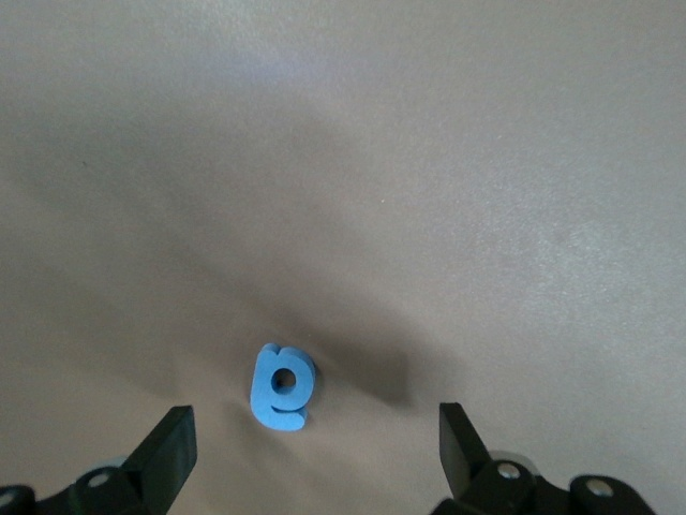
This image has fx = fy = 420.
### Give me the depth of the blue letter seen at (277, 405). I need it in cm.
16.2

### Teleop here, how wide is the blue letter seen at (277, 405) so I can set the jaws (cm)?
2.3

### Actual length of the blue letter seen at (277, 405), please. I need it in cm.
3.3

